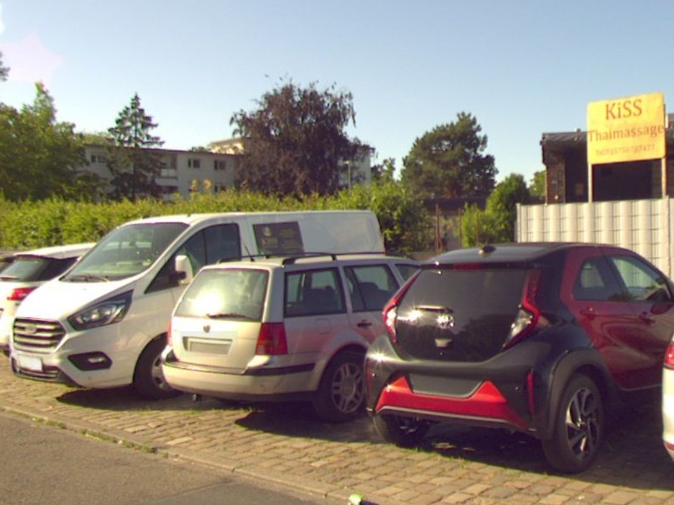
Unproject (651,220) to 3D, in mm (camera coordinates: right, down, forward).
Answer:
(4472, -444, 11932)

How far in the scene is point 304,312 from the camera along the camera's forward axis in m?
7.38

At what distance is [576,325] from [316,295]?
2912 mm

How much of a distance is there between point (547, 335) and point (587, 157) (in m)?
7.62

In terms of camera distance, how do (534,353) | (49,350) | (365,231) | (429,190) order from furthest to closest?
(429,190) > (365,231) > (49,350) > (534,353)

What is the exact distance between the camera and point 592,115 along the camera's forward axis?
1252 centimetres

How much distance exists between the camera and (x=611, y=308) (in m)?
6.16

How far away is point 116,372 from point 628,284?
5.14 meters

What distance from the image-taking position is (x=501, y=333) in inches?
226

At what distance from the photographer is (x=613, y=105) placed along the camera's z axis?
12260 millimetres

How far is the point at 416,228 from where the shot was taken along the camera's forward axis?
15566 mm

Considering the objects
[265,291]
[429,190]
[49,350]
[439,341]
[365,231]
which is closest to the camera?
[439,341]

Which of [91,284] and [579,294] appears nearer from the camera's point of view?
[579,294]

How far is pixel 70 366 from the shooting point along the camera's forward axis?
29.0 feet

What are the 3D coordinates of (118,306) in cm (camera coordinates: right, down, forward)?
(-220, 53, 900)

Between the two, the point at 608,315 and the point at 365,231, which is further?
the point at 365,231

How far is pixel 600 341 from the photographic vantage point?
19.4ft

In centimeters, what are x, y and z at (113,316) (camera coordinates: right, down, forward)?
(-226, 64, 906)

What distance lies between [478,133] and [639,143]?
66.4m

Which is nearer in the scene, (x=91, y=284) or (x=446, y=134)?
(x=91, y=284)

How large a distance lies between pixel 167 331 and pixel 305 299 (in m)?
1.31

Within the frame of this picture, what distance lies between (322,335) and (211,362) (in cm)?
97

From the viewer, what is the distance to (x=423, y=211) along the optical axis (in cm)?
1617
